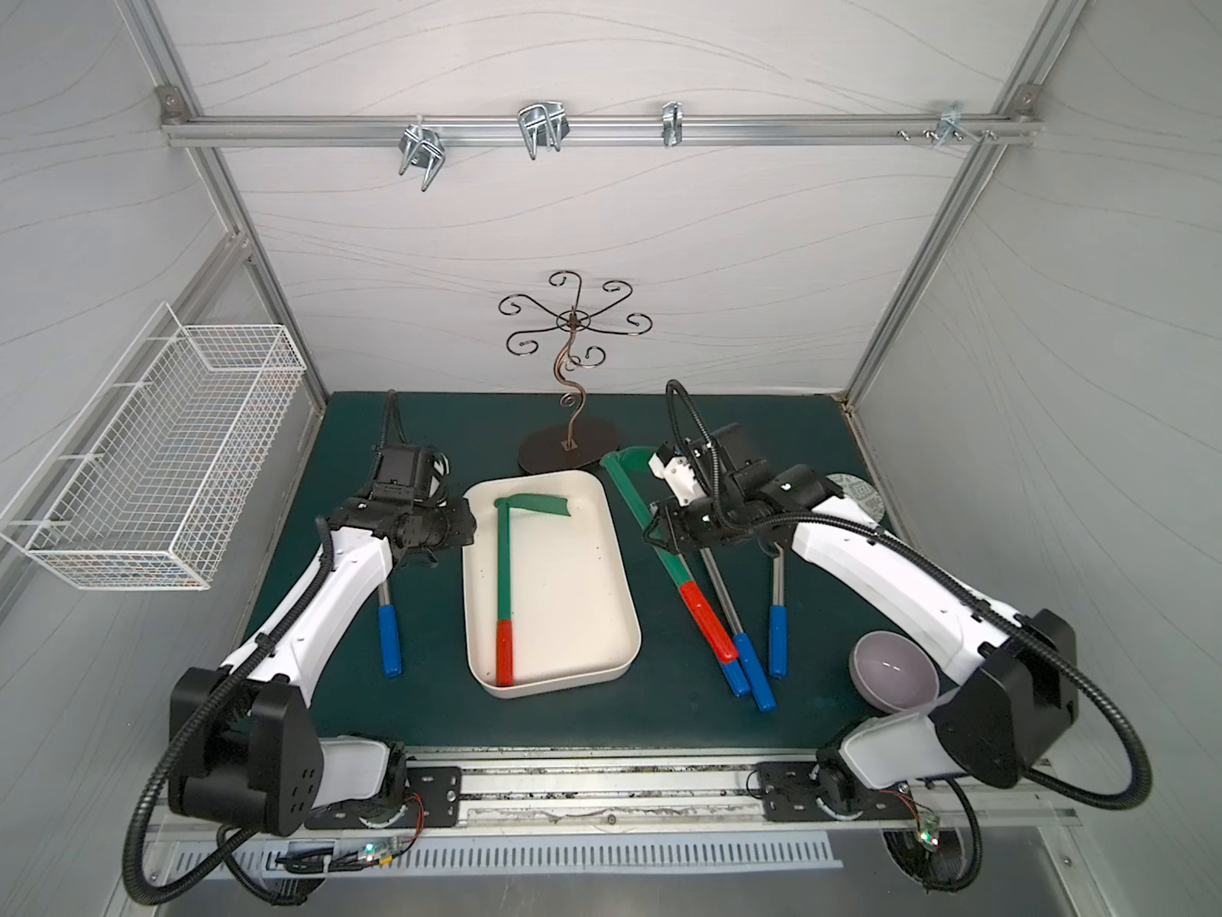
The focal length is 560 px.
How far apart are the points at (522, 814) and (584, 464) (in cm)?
58.9
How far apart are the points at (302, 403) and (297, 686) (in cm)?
94.2
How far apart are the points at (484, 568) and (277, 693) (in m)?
0.549
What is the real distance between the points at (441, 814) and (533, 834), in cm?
12.4
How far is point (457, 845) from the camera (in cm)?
72.3
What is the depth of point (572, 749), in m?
0.816
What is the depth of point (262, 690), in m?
0.430
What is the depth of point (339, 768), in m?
0.548
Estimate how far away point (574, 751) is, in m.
0.809
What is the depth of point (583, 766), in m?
0.786
